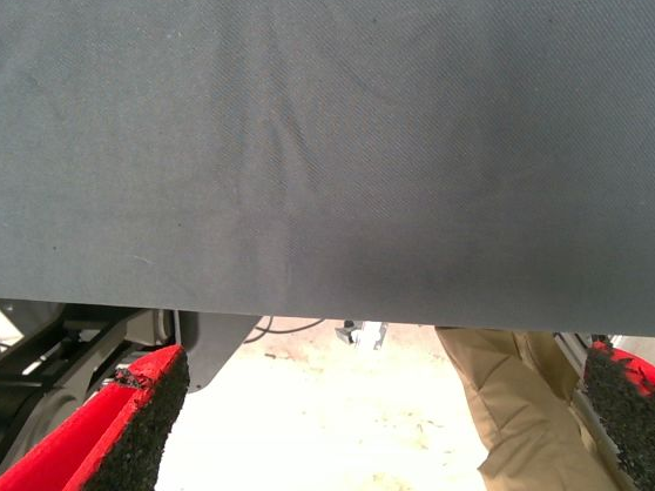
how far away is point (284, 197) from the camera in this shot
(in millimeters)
185 millimeters
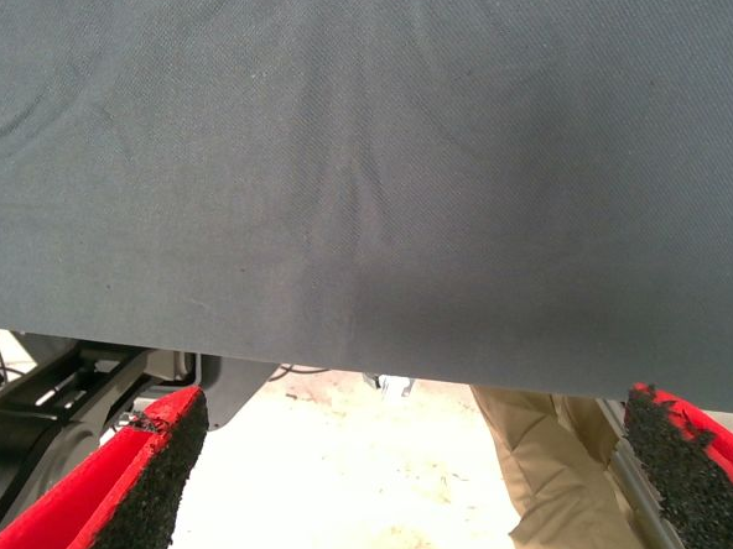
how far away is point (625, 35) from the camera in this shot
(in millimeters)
149 millimeters
